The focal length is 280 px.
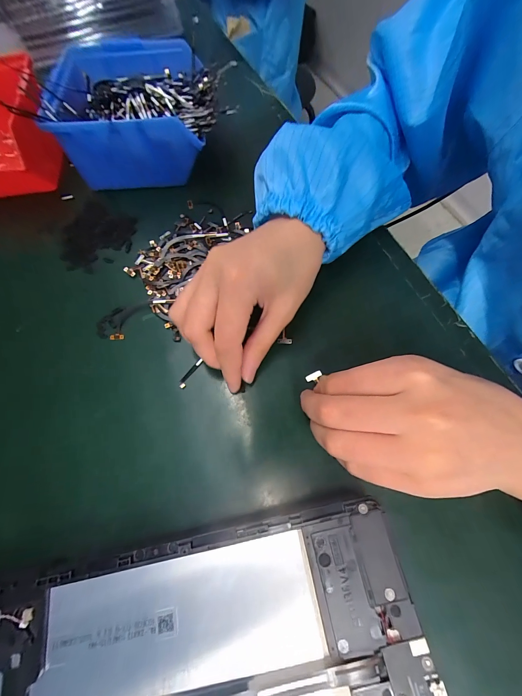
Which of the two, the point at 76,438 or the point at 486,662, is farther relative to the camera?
the point at 76,438

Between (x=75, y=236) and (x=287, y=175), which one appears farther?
(x=75, y=236)

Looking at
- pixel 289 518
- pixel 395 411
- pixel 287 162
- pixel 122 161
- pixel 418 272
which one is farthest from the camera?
pixel 122 161

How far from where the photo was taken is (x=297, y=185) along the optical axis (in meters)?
0.185

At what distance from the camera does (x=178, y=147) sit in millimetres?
250

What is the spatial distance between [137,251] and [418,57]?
0.275 meters

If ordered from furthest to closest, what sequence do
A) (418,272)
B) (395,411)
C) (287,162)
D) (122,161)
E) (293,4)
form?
(293,4) > (122,161) > (418,272) > (287,162) > (395,411)

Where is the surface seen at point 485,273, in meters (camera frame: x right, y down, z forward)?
(0.191, -0.063, 0.238)

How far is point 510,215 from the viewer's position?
201 millimetres

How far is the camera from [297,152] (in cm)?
18.3

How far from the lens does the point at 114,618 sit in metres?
0.138

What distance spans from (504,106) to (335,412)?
236 millimetres

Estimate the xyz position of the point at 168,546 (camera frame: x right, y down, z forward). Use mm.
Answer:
(-49, 105, 149)

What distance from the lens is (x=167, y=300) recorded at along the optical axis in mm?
227

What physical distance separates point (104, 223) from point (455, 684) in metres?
0.399

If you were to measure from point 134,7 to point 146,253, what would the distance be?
407 millimetres

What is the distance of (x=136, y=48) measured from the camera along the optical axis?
0.274 meters

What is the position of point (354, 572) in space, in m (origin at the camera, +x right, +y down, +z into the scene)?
(0.046, 0.109, 0.137)

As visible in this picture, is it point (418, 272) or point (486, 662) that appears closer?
point (486, 662)

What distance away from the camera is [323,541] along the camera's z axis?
0.143 meters

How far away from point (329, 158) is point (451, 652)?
0.935 feet

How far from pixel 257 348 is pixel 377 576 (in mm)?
138

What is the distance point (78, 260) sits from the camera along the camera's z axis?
0.254 meters
